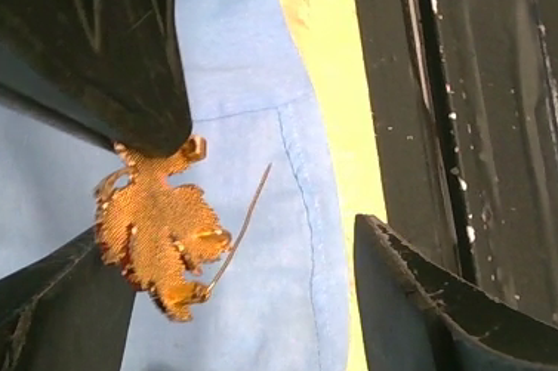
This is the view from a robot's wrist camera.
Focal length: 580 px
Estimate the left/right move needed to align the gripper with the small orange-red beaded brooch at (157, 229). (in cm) 1.6 left
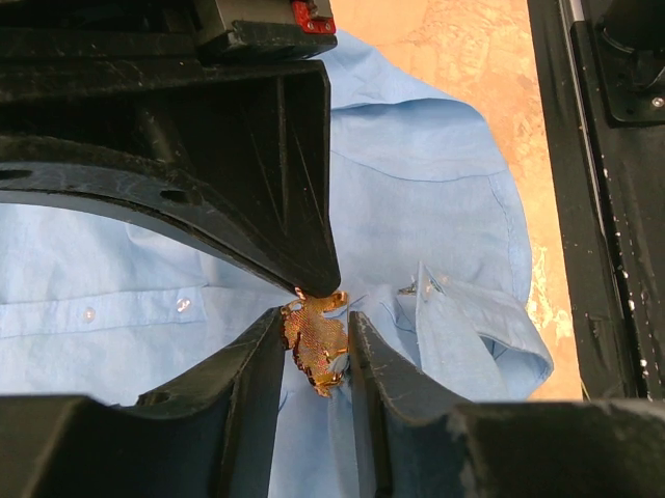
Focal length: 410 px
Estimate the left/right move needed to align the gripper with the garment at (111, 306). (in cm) 18.2 left
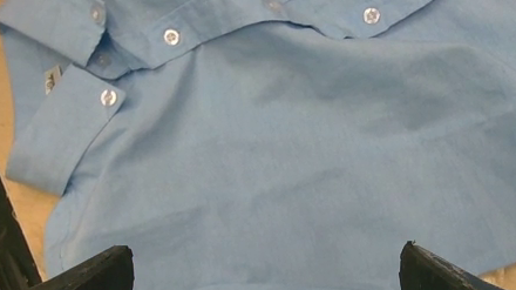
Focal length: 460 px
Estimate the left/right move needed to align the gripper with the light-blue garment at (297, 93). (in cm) 2.1 right
